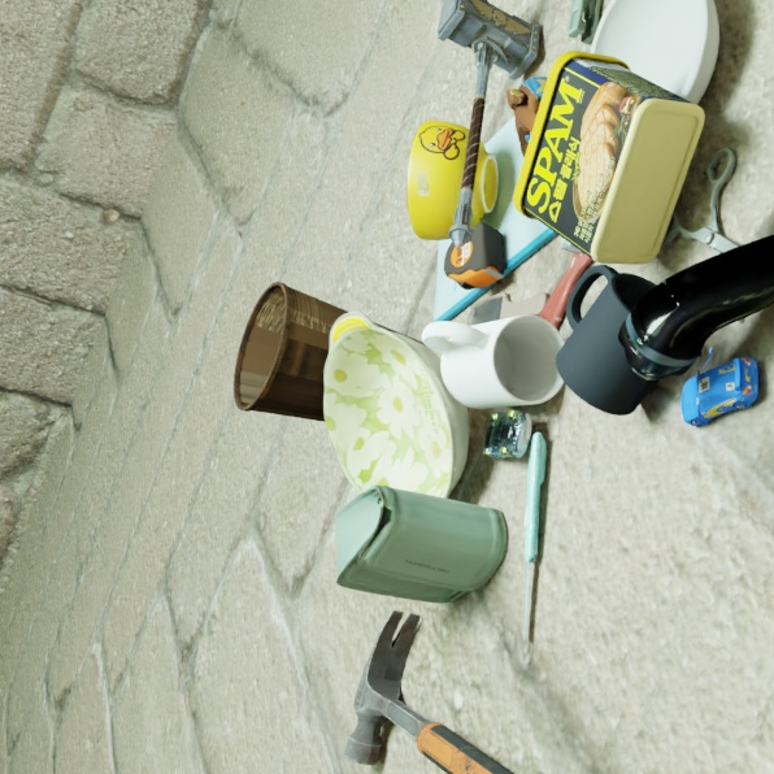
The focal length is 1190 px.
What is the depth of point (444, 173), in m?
1.12
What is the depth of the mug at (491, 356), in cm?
100.4
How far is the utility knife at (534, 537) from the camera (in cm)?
95.4
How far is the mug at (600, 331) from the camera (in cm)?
87.5
